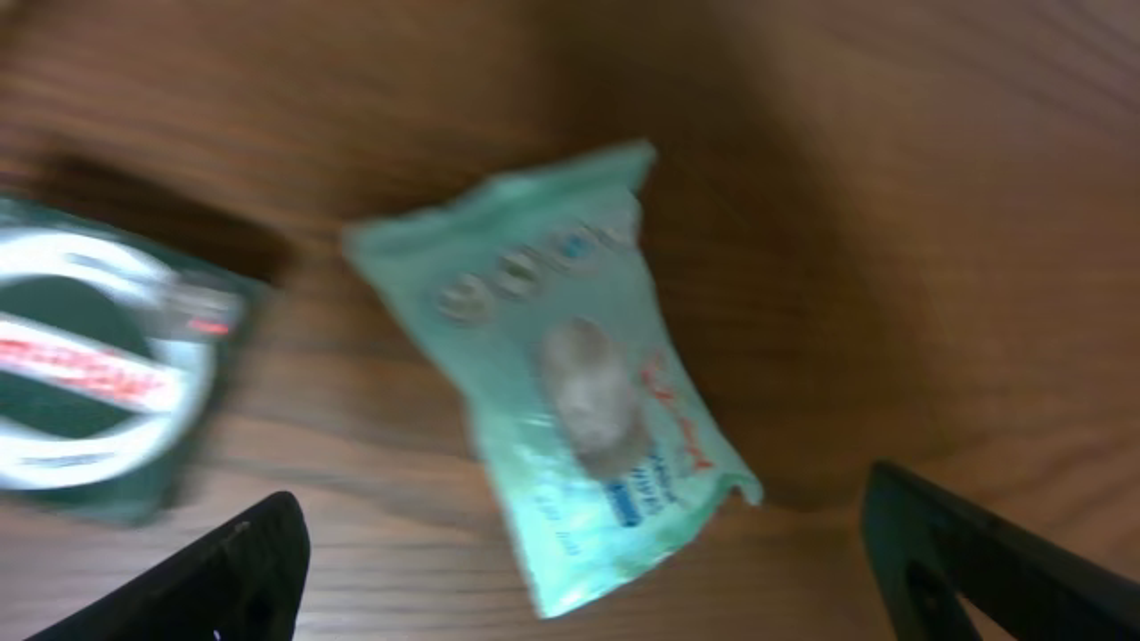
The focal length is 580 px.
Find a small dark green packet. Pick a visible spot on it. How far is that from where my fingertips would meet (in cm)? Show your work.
Where the fingertips would meet: pixel (563, 530), depth: about 9.5 cm
Small dark green packet: pixel (125, 314), depth: about 13.0 cm
Ahead = object depth - fingertip depth = 13.0 - 9.5 = 3.5 cm
Right of the fingertips: about -10.0 cm
Down from the fingertips: about -3.6 cm
Total distance = sqrt(ahead^2 + right^2 + down^2) = sqrt(3.5^2 + (-10.0)^2 + (-3.6)^2) = 11.2 cm
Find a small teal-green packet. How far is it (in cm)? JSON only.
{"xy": [508, 273], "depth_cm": 14.8}
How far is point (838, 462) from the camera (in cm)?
21.6
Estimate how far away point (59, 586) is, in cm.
14.5
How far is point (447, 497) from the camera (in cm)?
17.4
